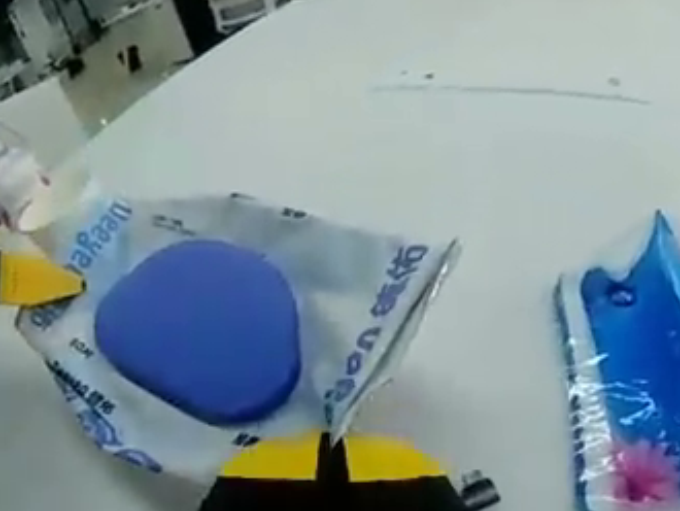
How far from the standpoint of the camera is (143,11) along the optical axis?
366.4 cm

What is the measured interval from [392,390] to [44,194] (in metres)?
0.293

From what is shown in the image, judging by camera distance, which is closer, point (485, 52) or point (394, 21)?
point (485, 52)

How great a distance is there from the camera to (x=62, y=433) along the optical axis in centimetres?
21.6

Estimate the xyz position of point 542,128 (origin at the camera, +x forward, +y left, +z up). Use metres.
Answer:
(0.319, -0.166, 0.103)

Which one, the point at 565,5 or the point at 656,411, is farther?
the point at 565,5

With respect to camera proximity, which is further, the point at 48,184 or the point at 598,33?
the point at 598,33

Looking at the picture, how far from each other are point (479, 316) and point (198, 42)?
12.474 ft

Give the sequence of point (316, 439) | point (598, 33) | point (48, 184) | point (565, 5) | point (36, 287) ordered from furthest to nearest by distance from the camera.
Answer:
point (565, 5) → point (598, 33) → point (48, 184) → point (36, 287) → point (316, 439)

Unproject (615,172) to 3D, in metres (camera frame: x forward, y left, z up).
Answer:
(0.261, -0.195, 0.058)

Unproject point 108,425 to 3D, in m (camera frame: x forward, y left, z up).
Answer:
(0.158, 0.099, -0.074)

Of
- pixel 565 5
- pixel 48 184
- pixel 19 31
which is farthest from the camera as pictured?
pixel 19 31

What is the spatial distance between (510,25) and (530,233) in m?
0.428

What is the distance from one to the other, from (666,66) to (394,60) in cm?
33.3

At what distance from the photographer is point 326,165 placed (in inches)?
13.84

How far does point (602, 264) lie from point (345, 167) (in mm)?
209

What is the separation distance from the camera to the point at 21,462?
20.3 cm

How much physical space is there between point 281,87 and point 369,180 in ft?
0.868

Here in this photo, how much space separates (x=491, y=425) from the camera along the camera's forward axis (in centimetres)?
17.1

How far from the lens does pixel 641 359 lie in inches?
6.20

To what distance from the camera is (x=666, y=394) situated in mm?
138

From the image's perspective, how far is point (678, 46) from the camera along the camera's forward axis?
15.29 inches

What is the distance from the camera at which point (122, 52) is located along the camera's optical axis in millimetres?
4152
